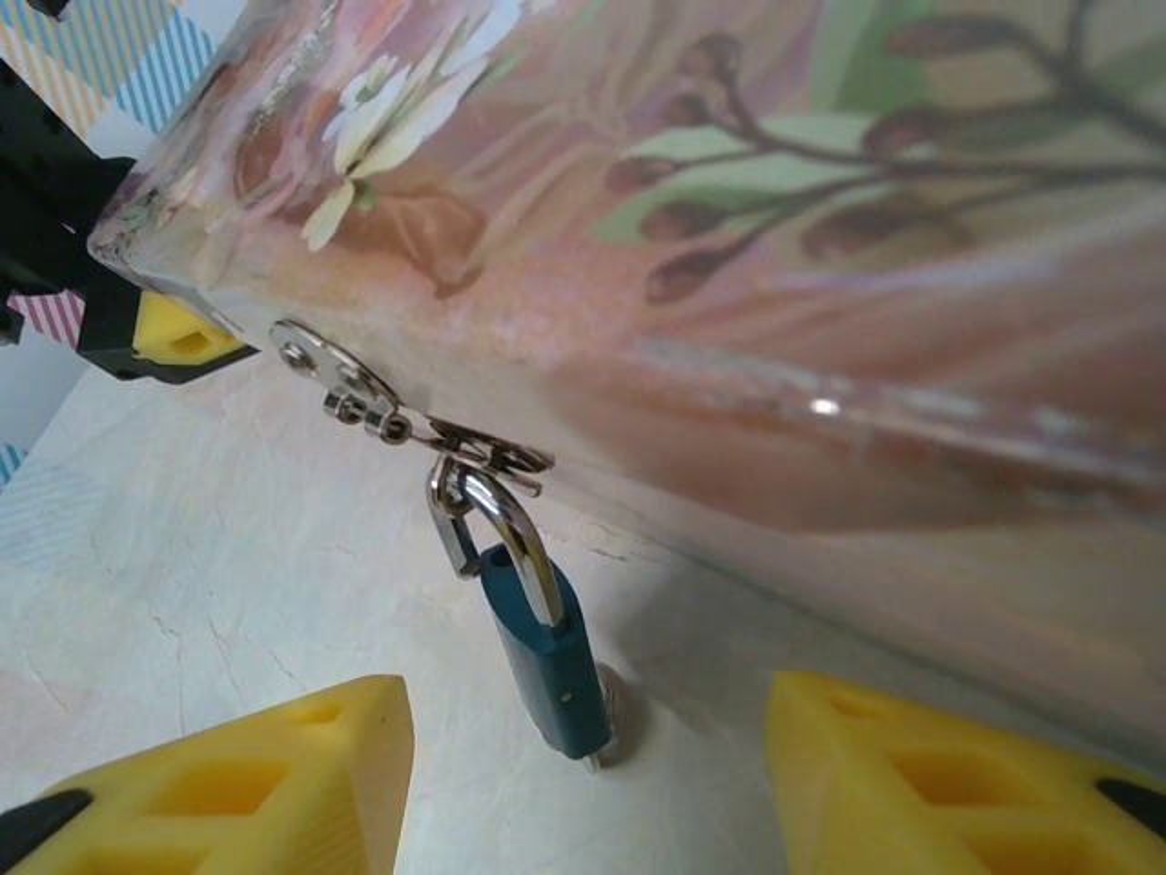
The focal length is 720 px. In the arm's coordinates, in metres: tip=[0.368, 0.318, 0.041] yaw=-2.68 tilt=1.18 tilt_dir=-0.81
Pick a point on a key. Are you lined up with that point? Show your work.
Key: at (602, 708)
Spot straight below the gripper: (696, 752)
Error right in the picture: about -0.009 m
Error up in the picture: about 0.006 m
Picture right, in the arm's axes = (cos(yaw), sin(yaw)) = (cos(-2.68), sin(-2.68)) = (-0.895, -0.445)
Picture up, in the arm's axes = (-sin(yaw), cos(yaw)) = (0.445, -0.895)
Move = error right * picture right + error up * picture up = -0.009 * (-0.895, -0.445) + 0.006 * (0.445, -0.895) = (0.011, -0.001) m
New position = tip + move = (0.368, 0.318) + (0.011, -0.001) = (0.379, 0.317) m
Distance to move = sqrt(0.011^2 + (-0.001)^2) = 0.011 m
Lined up (within 0.02 m)? 0.011 < 0.02, so yes
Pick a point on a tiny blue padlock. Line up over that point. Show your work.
Tiny blue padlock: at (554, 653)
Spot straight below the gripper: (696, 752)
Error right in the picture: about -0.006 m
Error up in the picture: about 0.008 m
Picture right, in the arm's axes = (cos(yaw), sin(yaw)) = (cos(-2.68), sin(-2.68)) = (-0.895, -0.445)
Picture up, in the arm's axes = (-sin(yaw), cos(yaw)) = (0.445, -0.895)
Move = error right * picture right + error up * picture up = -0.006 * (-0.895, -0.445) + 0.008 * (0.445, -0.895) = (0.009, -0.004) m
New position = tip + move = (0.368, 0.318) + (0.009, -0.004) = (0.377, 0.314) m
Distance to move = sqrt(0.009^2 + (-0.004)^2) = 0.010 m
Lined up before the move (within 0.02 m)? 0.010 < 0.02, so yes
